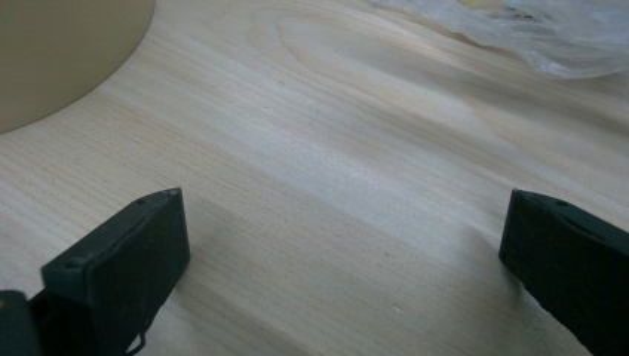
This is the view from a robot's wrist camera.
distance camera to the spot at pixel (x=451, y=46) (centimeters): 13.7
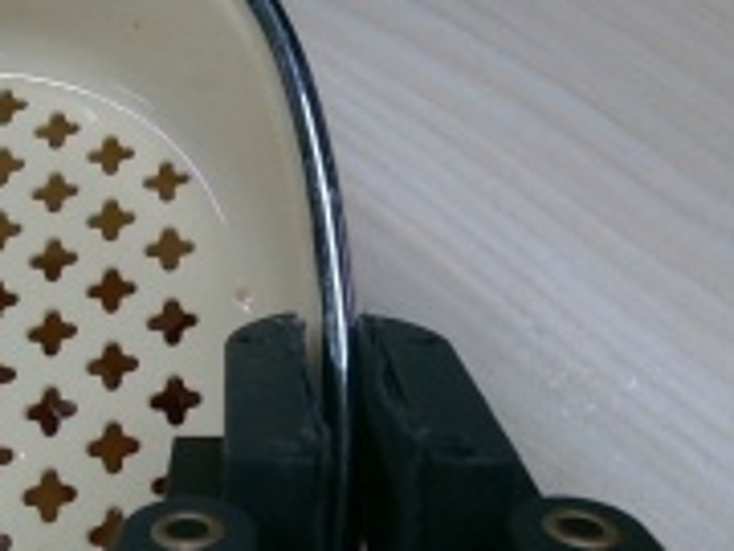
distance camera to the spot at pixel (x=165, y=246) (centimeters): 13.0
